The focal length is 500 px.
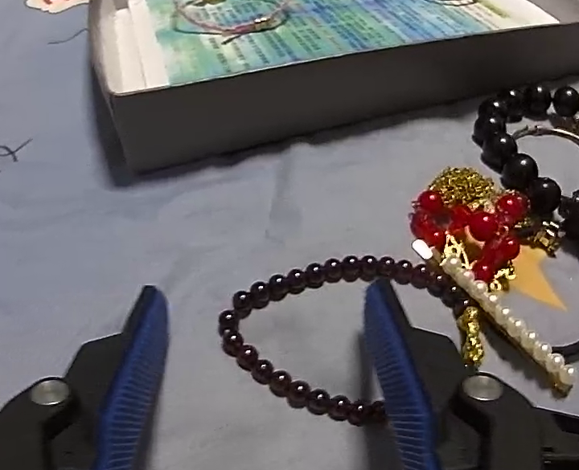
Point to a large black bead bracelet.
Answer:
(516, 156)

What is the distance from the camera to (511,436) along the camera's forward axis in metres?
0.069

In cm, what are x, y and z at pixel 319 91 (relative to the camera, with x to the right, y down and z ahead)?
(1.2, -5.5, 18.4)

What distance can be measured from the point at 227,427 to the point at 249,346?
0.076 feet

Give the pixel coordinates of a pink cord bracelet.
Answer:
(231, 7)

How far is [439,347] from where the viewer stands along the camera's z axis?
0.315 feet

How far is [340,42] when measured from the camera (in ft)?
0.846

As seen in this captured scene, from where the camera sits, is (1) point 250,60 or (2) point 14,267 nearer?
(2) point 14,267

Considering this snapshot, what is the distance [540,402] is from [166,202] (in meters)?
0.139

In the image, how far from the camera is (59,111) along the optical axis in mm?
216

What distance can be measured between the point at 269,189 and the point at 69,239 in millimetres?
72

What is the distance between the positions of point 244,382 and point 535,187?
0.122 metres

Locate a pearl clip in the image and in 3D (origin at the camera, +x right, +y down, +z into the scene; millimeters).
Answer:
(508, 326), at (65, 29, 136)

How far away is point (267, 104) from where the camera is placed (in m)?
0.180

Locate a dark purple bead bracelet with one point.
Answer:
(268, 366)

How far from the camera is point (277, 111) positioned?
0.605ft

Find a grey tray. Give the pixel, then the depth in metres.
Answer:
[348, 116], 0.198 metres

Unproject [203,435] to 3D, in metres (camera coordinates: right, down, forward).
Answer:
(-0.021, 0.051, 0.116)

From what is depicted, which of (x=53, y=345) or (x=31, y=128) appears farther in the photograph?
(x=31, y=128)

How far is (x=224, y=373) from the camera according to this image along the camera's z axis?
5.04 inches

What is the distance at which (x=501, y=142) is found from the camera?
181mm

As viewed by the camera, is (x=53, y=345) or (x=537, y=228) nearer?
(x=53, y=345)
